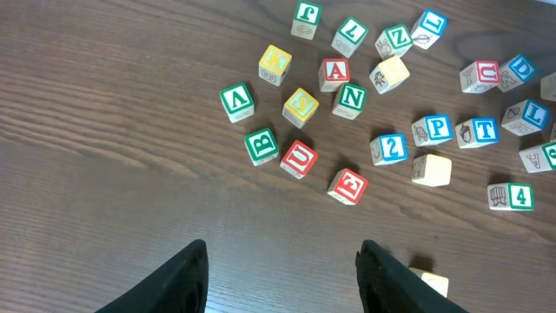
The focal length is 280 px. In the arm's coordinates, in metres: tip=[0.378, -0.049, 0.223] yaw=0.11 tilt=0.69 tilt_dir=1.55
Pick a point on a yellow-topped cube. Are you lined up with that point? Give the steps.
Yellow-topped cube: at (388, 75)
Spot straight below the gripper: (257, 231)
Offset right in the picture ≈ 0.151 m
Offset up in the picture ≈ 0.183 m
Picture right, in the arm's axes = (cos(yaw), sin(yaw)) = (cos(0.11), sin(0.11)) = (0.994, 0.110)
Picture up, in the arm's axes = (-sin(yaw), cos(yaw)) = (-0.110, 0.994)
Move = offset right × picture right + offset up × picture up = 0.151 × (0.994, 0.110) + 0.183 × (-0.110, 0.994) = (0.130, 0.199) m
Target = tip + move = (0.378, -0.049) + (0.130, 0.199) = (0.508, 0.150) m
Distance to move = √(0.130² + 0.199²) = 0.238 m
Lined up (within 0.02 m)? 0.238 ≥ 0.02, so no
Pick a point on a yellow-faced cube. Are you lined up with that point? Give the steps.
Yellow-faced cube: at (301, 104)
Spot straight below the gripper: (257, 231)
Offset right in the picture ≈ 0.046 m
Offset up in the picture ≈ 0.140 m
Picture right, in the arm's axes = (cos(yaw), sin(yaw)) = (cos(0.11), sin(0.11)) = (0.994, 0.110)
Picture up, in the arm's axes = (-sin(yaw), cos(yaw)) = (-0.110, 0.994)
Move = offset right × picture right + offset up × picture up = 0.046 × (0.994, 0.110) + 0.140 × (-0.110, 0.994) = (0.030, 0.144) m
Target = tip + move = (0.378, -0.049) + (0.030, 0.144) = (0.408, 0.095) m
Distance to move = √(0.030² + 0.144²) = 0.147 m
Lined up (within 0.02 m)? 0.147 ≥ 0.02, so no
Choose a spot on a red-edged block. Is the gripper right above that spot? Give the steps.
Red-edged block: at (300, 157)
Spot straight below the gripper: (257, 231)
Offset right in the picture ≈ 0.044 m
Offset up in the picture ≈ 0.079 m
Picture right, in the arm's axes = (cos(yaw), sin(yaw)) = (cos(0.11), sin(0.11)) = (0.994, 0.110)
Picture up, in the arm's axes = (-sin(yaw), cos(yaw)) = (-0.110, 0.994)
Move = offset right × picture right + offset up × picture up = 0.044 × (0.994, 0.110) + 0.079 × (-0.110, 0.994) = (0.035, 0.083) m
Target = tip + move = (0.378, -0.049) + (0.035, 0.083) = (0.413, 0.034) m
Distance to move = √(0.035² + 0.083²) = 0.090 m
Lined up (within 0.02 m)? 0.090 ≥ 0.02, so no
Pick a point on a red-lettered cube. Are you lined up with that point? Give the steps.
Red-lettered cube: at (334, 68)
Spot straight below the gripper: (257, 231)
Offset right in the picture ≈ 0.085 m
Offset up in the picture ≈ 0.188 m
Picture right, in the arm's axes = (cos(yaw), sin(yaw)) = (cos(0.11), sin(0.11)) = (0.994, 0.110)
Picture up, in the arm's axes = (-sin(yaw), cos(yaw)) = (-0.110, 0.994)
Move = offset right × picture right + offset up × picture up = 0.085 × (0.994, 0.110) + 0.188 × (-0.110, 0.994) = (0.064, 0.196) m
Target = tip + move = (0.378, -0.049) + (0.064, 0.196) = (0.442, 0.147) m
Distance to move = √(0.064² + 0.196²) = 0.206 m
Lined up (within 0.02 m)? 0.206 ≥ 0.02, so no
